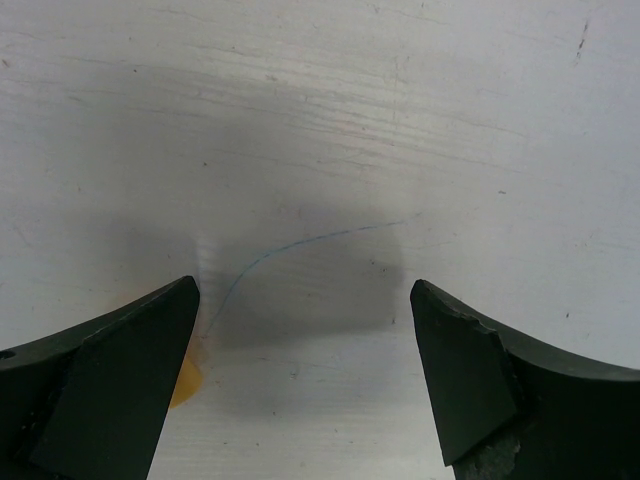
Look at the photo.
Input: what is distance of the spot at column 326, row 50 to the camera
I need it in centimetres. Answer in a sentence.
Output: Relative to the camera, the spot at column 326, row 50 sits at a depth of 13.4 centimetres.
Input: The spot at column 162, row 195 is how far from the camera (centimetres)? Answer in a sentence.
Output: The spot at column 162, row 195 has a depth from the camera of 14.0 centimetres.
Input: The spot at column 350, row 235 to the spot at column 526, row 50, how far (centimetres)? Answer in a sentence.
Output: The distance separating the spot at column 350, row 235 and the spot at column 526, row 50 is roughly 9.4 centimetres.
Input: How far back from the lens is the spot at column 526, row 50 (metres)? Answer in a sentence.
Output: The depth of the spot at column 526, row 50 is 0.143 metres.
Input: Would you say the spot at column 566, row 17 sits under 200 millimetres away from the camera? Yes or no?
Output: yes
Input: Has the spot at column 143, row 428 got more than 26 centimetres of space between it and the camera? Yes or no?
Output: no
